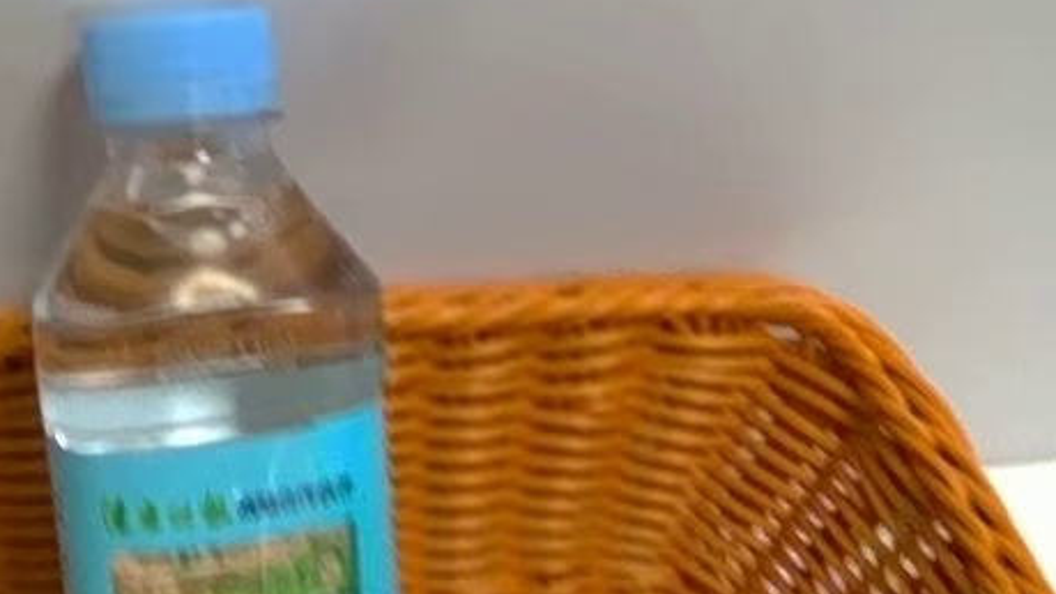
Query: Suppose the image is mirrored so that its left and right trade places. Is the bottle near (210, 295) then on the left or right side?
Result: right
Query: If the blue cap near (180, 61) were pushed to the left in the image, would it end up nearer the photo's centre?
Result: no
